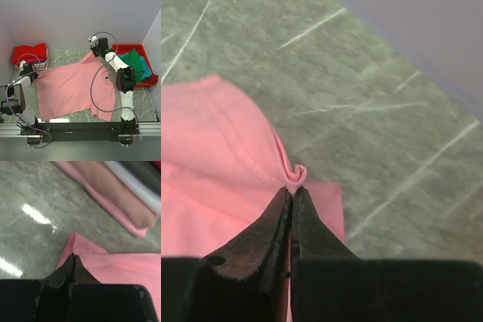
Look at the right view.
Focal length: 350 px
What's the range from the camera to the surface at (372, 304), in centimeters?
3.2 cm.
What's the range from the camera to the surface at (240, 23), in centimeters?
26.1 cm.
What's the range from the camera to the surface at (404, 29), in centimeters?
27.2 cm.
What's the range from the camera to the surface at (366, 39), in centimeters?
28.7 cm.
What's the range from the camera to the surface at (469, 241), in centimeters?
30.1 cm.
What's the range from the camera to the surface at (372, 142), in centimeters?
28.4 cm.
